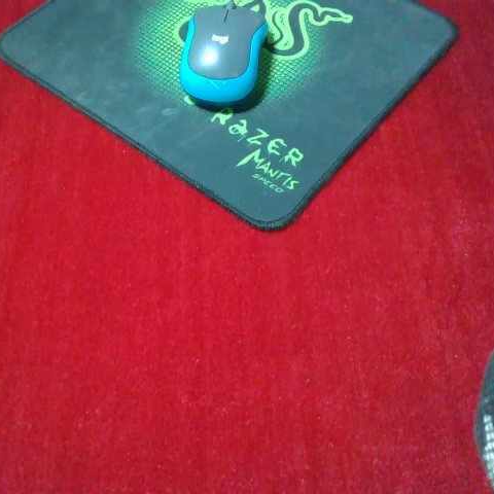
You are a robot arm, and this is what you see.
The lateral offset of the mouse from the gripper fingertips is 0.020 meters right.
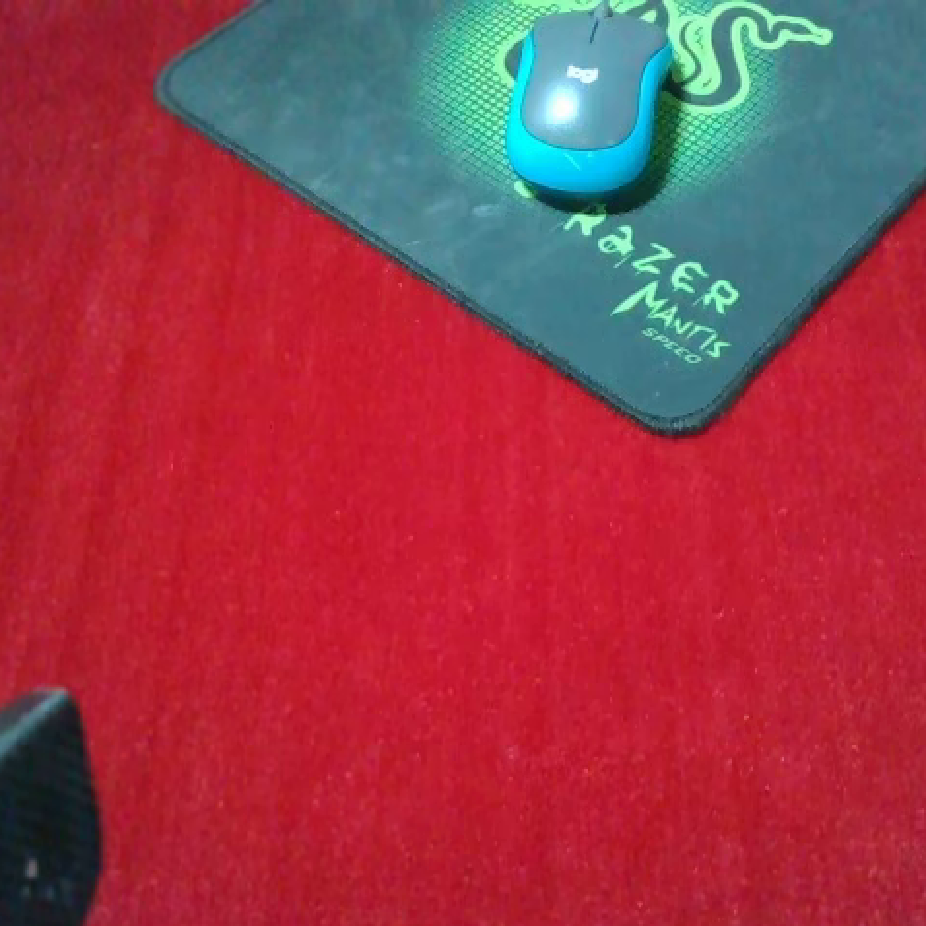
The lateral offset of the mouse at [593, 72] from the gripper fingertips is 0.018 meters right.
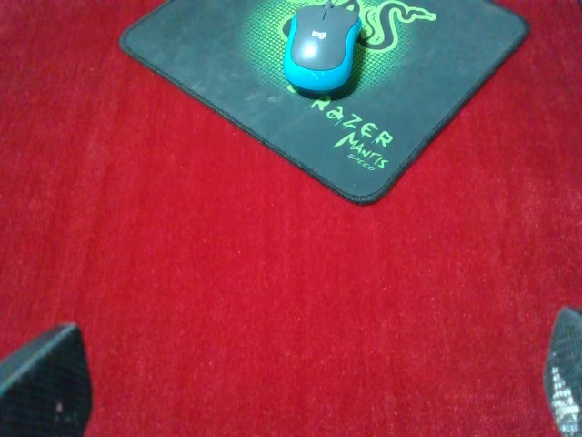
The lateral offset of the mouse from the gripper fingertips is 0.020 meters right.
